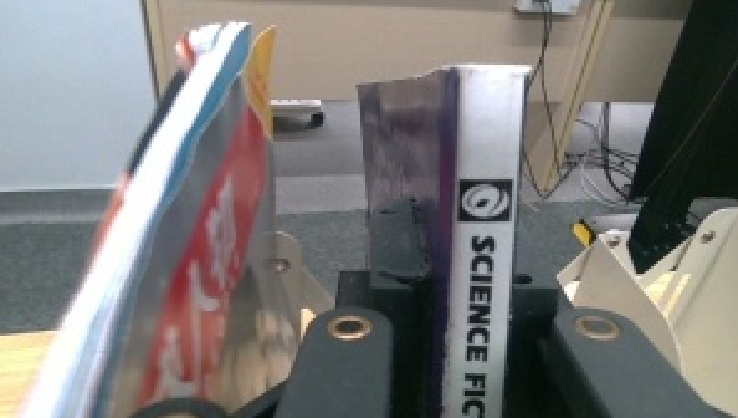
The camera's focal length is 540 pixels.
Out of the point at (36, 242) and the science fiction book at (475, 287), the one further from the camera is the point at (36, 242).
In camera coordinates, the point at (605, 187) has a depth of 189.9 cm.
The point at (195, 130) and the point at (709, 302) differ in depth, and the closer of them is the point at (195, 130).
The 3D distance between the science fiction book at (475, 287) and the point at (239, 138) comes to 11.7 cm.
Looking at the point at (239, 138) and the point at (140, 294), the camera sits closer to the point at (140, 294).
